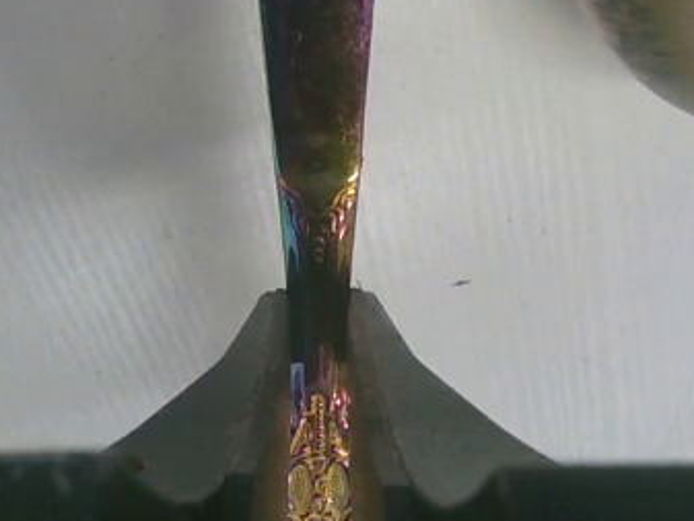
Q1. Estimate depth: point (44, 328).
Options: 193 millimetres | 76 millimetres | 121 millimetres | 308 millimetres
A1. 193 millimetres

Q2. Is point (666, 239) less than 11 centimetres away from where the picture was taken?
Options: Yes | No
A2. No

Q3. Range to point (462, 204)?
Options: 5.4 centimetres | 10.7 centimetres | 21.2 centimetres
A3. 21.2 centimetres

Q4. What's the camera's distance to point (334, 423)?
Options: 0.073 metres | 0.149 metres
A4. 0.149 metres

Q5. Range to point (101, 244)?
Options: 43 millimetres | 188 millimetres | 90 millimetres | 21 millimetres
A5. 188 millimetres

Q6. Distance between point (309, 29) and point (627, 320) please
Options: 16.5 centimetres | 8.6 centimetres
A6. 16.5 centimetres

